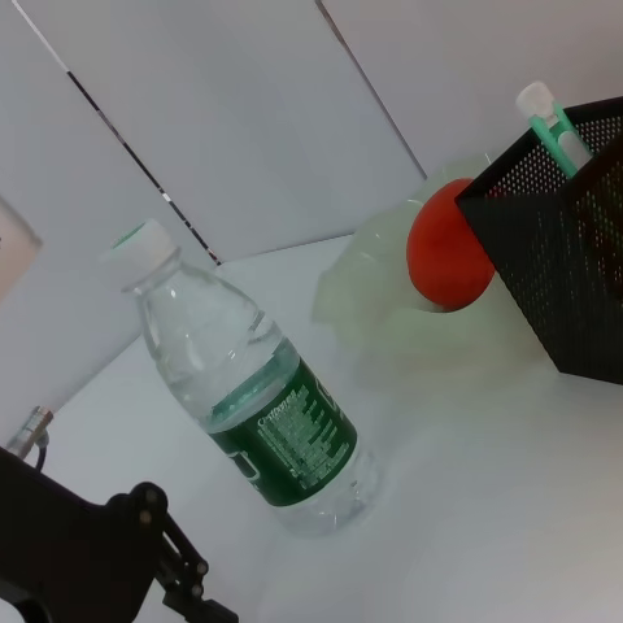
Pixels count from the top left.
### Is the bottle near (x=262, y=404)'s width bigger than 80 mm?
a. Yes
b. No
b

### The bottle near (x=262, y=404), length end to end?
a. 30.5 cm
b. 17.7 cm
b

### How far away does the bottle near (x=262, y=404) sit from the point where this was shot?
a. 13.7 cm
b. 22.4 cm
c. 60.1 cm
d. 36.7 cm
d

